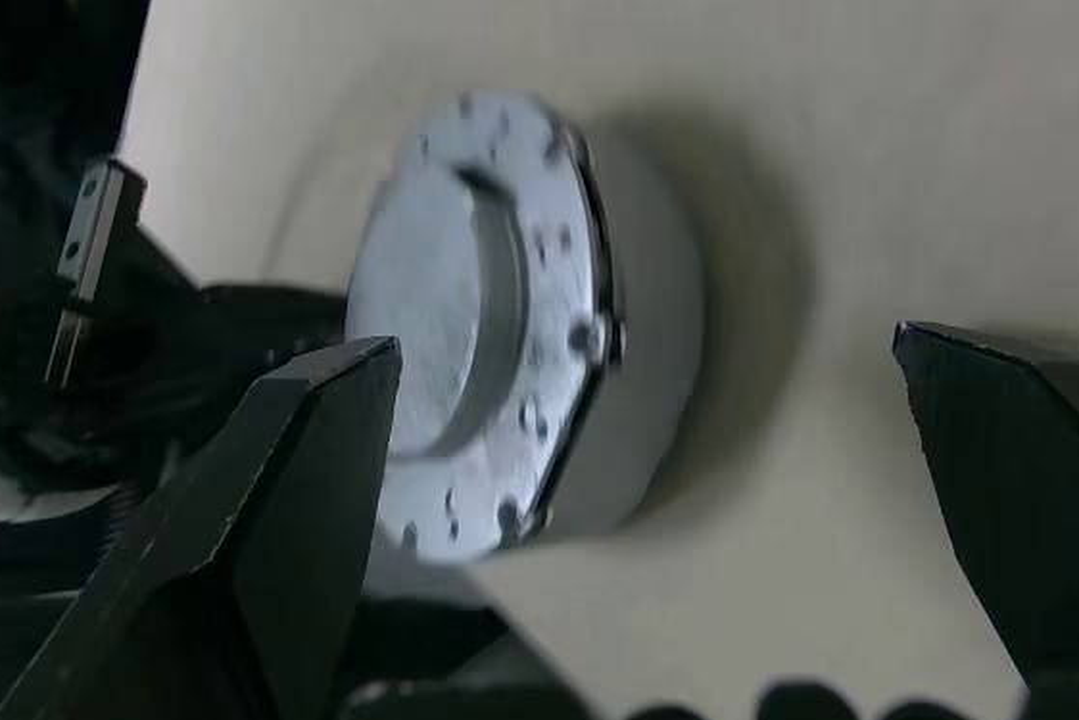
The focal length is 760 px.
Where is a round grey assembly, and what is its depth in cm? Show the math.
Position in the image: (528, 267)
Edge pixels: (488, 92), (563, 533)
Span in pixels = √((563 − 488)² + (533 − 92)²) = 447 px
Actual span ≈ 8.1 cm
Depth = focal length × actual span / span in pixels = 760 × 8.1 / 447 = 13.8 cm
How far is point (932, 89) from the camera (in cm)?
11.8
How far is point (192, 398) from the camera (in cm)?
18.3
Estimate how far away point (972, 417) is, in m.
0.084
